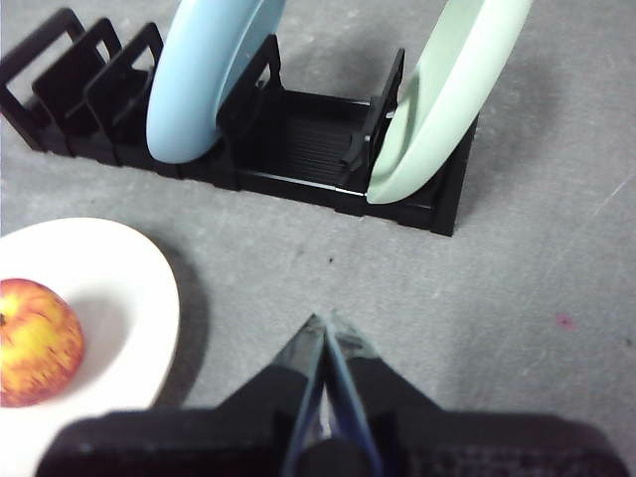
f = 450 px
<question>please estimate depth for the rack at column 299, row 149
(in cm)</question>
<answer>Around 40 centimetres</answer>
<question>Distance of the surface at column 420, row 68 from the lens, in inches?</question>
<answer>Around 15 inches</answer>
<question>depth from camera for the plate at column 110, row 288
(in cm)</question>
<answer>Around 33 centimetres</answer>
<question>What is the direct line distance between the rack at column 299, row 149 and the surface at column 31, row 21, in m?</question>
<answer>Around 0.47 metres</answer>
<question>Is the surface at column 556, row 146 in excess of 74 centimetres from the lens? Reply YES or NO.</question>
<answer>NO</answer>
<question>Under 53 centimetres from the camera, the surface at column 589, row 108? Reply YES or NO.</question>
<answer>YES</answer>
